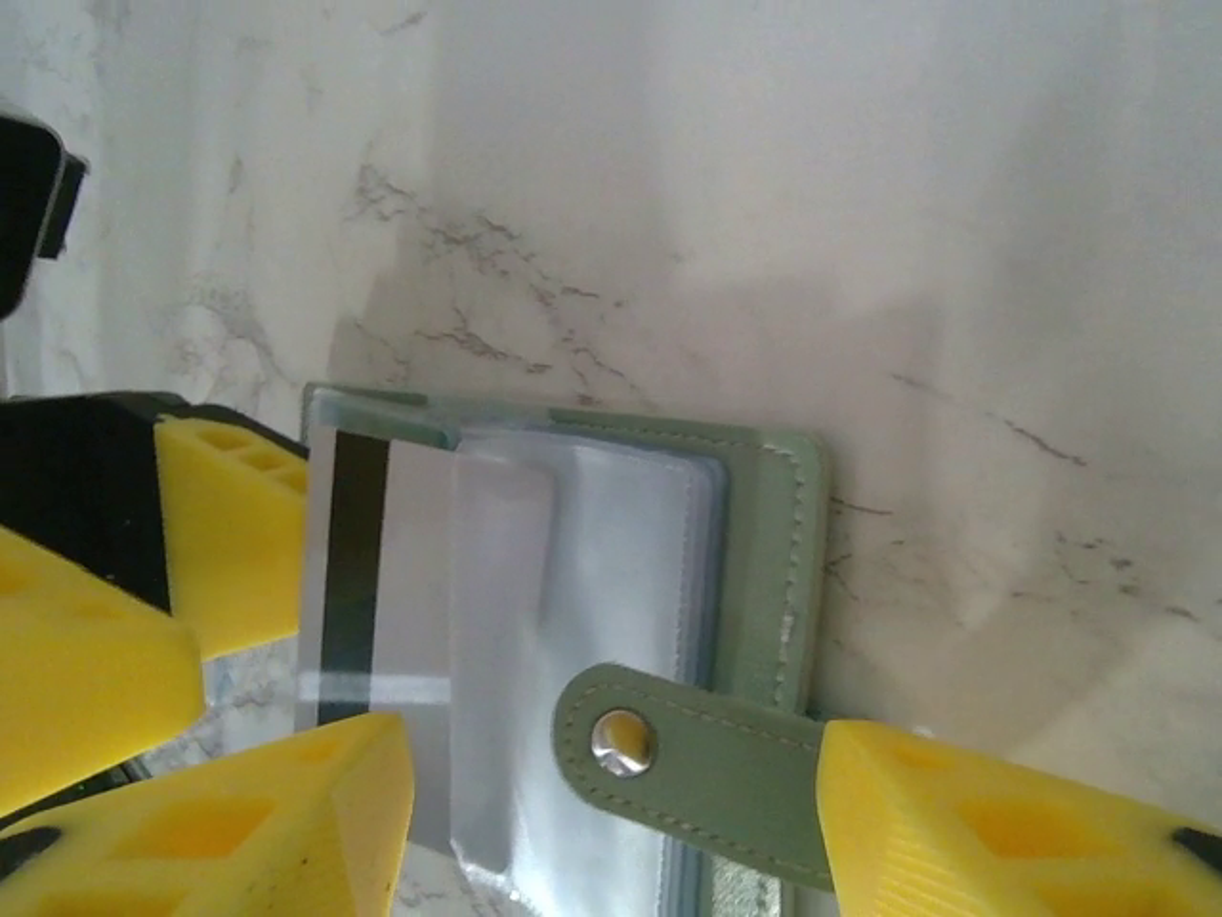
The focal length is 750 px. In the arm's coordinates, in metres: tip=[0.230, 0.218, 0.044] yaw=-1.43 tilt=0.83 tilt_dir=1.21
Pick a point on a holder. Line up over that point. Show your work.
Holder: at (774, 554)
Spot straight below the gripper: (708, 712)
Error right in the picture: about 0.002 m
Error up in the picture: about 0.022 m
Picture right, in the arm's axes = (cos(yaw), sin(yaw)) = (cos(-1.43), sin(-1.43)) = (0.140, -0.990)
Picture up, in the arm's axes = (-sin(yaw), cos(yaw)) = (0.990, 0.140)
Move = error right * picture right + error up * picture up = 0.002 * (0.140, -0.990) + 0.022 * (0.990, 0.140) = (0.022, 0.001) m
Target = tip + move = (0.230, 0.218) + (0.022, 0.001) = (0.252, 0.219) m
Distance to move = sqrt(0.022^2 + 0.001^2) = 0.022 m
Lined up to begin with (within 0.02 m)? 0.022 >= 0.02, so no
